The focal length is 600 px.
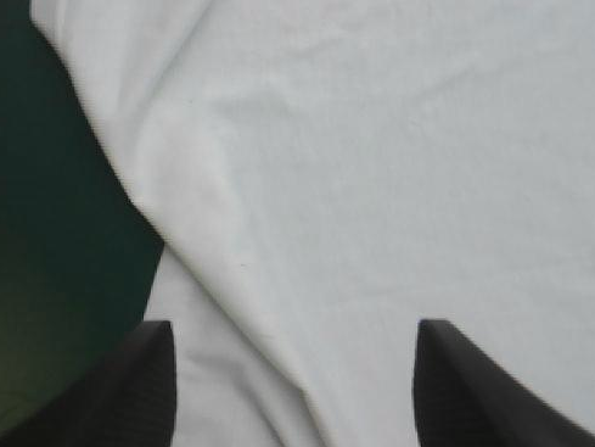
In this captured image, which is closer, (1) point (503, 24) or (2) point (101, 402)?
(2) point (101, 402)

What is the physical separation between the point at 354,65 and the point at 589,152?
13.4cm

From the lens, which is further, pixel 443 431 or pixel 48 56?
pixel 48 56

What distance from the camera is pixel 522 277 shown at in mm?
318

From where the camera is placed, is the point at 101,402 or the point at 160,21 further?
the point at 160,21

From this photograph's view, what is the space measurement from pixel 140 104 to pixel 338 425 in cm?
18.5

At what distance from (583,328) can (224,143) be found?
0.211m

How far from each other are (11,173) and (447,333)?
243 millimetres

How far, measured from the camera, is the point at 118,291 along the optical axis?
293 mm

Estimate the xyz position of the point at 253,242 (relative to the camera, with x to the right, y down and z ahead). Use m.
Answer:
(-0.022, 0.010, 0.301)

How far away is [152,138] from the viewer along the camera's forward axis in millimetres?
291

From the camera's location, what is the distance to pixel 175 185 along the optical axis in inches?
11.58

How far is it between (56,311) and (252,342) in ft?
0.311

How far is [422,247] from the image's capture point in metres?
0.312

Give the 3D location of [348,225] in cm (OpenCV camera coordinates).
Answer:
(2.6, 0.1, 30.8)

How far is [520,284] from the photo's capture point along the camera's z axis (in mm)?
318

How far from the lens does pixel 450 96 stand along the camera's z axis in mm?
313

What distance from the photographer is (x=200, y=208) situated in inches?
11.68

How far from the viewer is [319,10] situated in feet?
0.991

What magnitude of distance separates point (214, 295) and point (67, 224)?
3.08 inches

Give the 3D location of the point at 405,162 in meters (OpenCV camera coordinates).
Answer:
(0.056, -0.032, 0.311)
